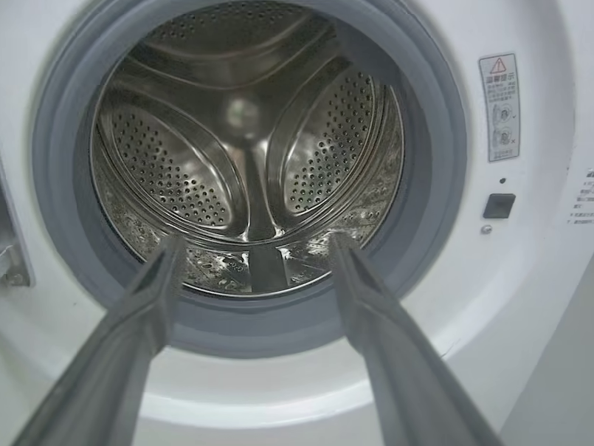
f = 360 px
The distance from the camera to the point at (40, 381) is 32.0 cm.
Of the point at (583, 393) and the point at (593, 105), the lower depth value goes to the point at (593, 105).
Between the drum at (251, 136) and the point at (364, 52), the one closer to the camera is the point at (364, 52).
